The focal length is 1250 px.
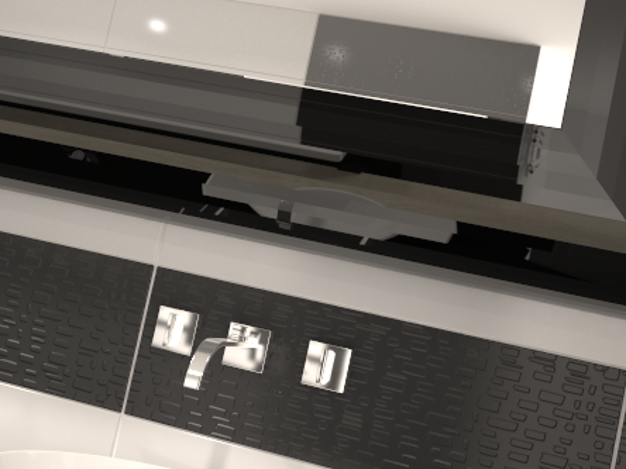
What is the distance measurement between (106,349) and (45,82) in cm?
52

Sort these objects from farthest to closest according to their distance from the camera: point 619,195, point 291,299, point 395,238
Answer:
point 291,299, point 395,238, point 619,195

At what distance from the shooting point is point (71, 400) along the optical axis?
2.33 meters

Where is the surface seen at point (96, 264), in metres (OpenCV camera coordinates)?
(-0.41, 0.06, 2.35)

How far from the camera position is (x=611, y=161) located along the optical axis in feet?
6.22

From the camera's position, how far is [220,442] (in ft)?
7.40

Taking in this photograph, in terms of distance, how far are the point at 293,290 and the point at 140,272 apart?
298mm

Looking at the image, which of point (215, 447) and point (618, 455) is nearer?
point (618, 455)

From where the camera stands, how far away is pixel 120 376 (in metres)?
2.31

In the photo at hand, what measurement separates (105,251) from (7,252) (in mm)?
203

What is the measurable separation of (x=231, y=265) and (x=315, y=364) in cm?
24

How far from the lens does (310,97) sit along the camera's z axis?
6.59ft

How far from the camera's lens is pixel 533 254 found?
196 centimetres

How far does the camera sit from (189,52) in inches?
81.2

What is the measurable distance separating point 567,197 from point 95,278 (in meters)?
0.92

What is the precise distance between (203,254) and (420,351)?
435 millimetres

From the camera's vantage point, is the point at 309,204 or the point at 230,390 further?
the point at 230,390

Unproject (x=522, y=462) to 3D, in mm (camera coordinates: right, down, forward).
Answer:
(347, 378, 2128)

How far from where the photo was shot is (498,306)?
216cm

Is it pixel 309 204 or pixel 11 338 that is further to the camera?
pixel 11 338

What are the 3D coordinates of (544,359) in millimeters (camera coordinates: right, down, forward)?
(387, 209, 2135)

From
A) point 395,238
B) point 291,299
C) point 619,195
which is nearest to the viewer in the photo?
point 619,195

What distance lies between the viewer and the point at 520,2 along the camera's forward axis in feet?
6.36
